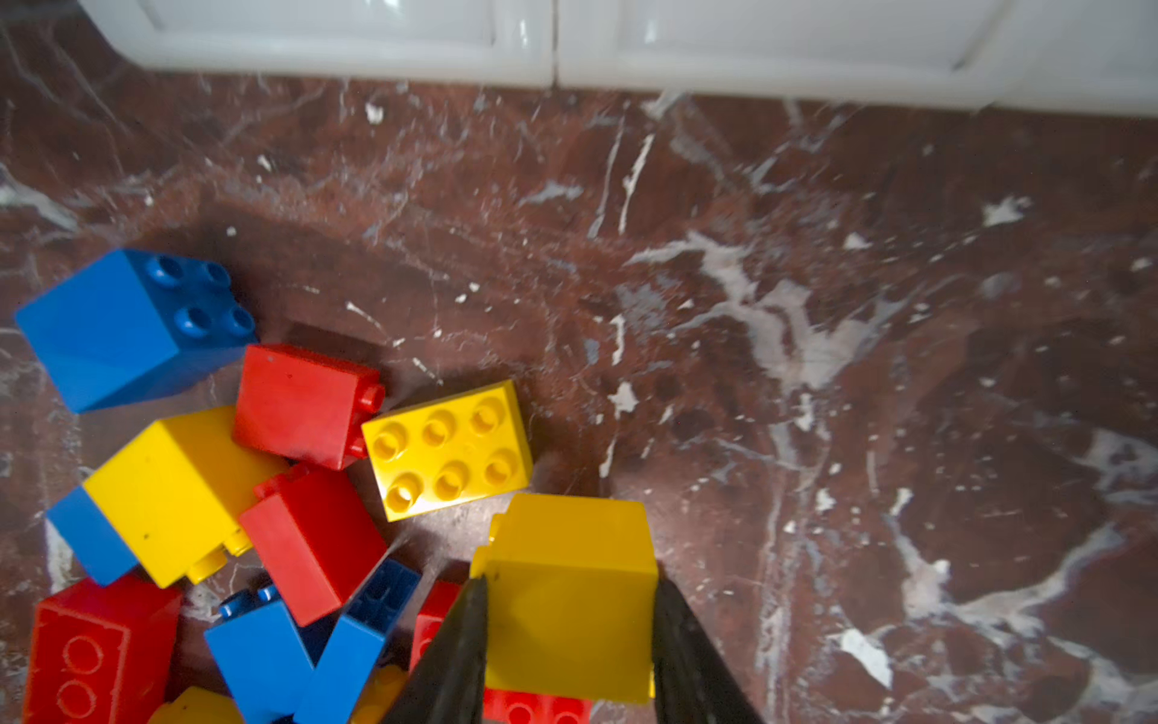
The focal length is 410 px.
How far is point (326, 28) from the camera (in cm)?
10.6
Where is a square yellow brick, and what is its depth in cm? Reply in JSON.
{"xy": [170, 491], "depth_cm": 12.3}
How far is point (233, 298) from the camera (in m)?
0.15
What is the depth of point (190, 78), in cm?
14.1
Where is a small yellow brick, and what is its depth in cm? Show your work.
Location: (448, 448)
Opposite edges: (374, 472), (524, 432)
Apparent size = √((524 - 374)² + (472 - 432)²) = 155 px
Actual size ≈ 5.0 cm
Distance from the camera = focal length × actual size / apparent size = 410 × 5.0 / 155 = 13.2 cm
